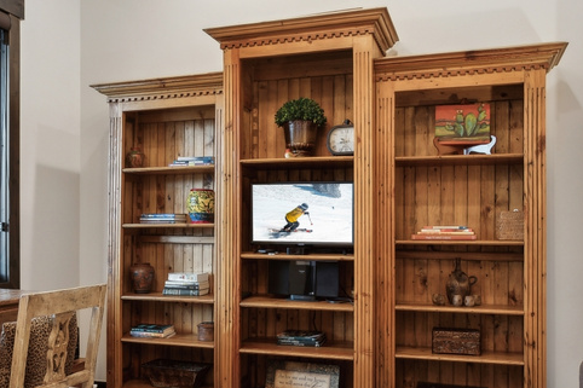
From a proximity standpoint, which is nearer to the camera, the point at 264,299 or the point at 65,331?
the point at 65,331

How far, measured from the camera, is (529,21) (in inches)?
132

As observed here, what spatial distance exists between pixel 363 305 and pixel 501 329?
0.82m

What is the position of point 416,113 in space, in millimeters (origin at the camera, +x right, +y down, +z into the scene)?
(721, -461, 3423)

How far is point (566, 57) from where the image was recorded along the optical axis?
327 cm

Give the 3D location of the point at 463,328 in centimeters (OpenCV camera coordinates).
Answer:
(96, 76, 323)

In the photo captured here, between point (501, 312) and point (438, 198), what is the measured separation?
0.74m

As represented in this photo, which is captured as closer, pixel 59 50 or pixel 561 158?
pixel 561 158

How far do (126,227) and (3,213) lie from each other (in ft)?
2.41

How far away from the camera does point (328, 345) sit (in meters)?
3.34

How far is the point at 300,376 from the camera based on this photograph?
128 inches

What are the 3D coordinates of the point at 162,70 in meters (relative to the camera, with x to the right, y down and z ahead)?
(-0.89, -0.83, 3.96)

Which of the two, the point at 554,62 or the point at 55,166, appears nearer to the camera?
the point at 554,62

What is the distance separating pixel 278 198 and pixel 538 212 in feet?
4.41

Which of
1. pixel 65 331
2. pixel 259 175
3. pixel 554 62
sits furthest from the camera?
pixel 259 175

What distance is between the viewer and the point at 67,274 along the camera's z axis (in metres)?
3.92

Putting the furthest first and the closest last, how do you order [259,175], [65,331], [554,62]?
[259,175]
[554,62]
[65,331]

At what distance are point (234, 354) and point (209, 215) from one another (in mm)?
866

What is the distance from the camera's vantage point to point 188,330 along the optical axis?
3717 mm

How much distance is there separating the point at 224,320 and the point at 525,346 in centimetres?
159

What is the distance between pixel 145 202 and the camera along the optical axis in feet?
12.7

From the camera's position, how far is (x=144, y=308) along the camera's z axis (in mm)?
3779

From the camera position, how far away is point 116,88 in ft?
11.8
